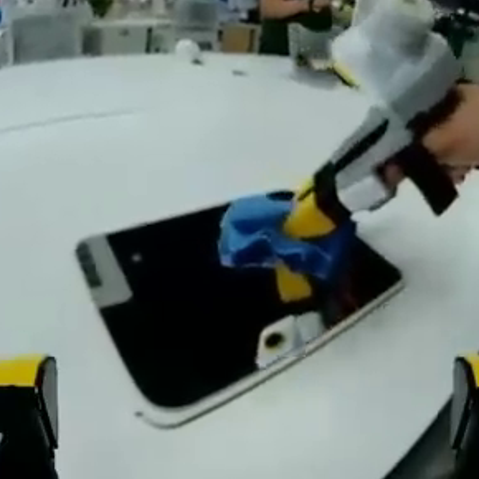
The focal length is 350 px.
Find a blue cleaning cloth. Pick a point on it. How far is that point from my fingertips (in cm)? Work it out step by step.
Where the fingertips would meet: pixel (239, 342), depth ≈ 12.4 cm
Blue cleaning cloth: pixel (253, 240), depth ≈ 26.6 cm
Forward = object depth - fingertip depth = 26.6 - 12.4 = 14.2 cm
Right of the fingertips ≈ 0.8 cm
Down from the fingertips ≈ -2.5 cm
Distance = sqrt(forward^2 + right^2 + down^2) = sqrt(14.2^2 + 0.8^2 + (-2.5)^2) = 14.4 cm
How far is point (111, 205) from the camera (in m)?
0.315
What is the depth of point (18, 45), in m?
1.522
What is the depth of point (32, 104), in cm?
55.2
